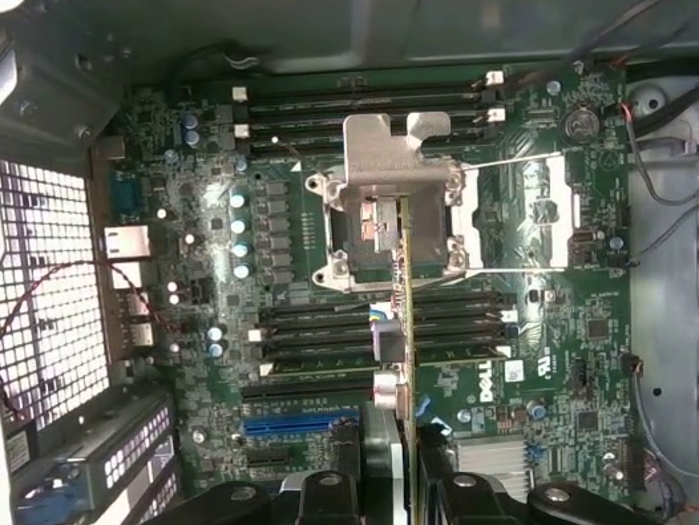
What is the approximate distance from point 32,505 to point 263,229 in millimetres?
177

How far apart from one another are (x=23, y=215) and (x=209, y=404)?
155 millimetres

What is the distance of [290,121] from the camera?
308mm

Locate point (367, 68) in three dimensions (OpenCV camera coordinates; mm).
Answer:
(11, -113, 309)

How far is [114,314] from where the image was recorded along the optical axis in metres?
0.291

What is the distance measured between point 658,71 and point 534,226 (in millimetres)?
127

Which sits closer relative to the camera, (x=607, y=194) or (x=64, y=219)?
(x=64, y=219)

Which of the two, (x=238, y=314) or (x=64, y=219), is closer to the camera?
(x=64, y=219)

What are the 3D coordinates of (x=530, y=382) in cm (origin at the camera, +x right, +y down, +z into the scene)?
(11.3, 7.4, 32.0)

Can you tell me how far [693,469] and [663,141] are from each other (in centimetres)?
21.7

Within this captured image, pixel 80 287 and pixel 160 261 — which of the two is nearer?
pixel 80 287

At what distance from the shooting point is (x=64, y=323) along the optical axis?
24.3cm

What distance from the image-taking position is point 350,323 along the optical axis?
31.4 centimetres

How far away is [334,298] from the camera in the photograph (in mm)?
315

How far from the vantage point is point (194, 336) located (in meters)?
0.317

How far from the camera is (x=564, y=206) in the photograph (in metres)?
0.266

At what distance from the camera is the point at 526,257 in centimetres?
31.5

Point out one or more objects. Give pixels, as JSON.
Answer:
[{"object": "gpu", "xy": [405, 347]}]
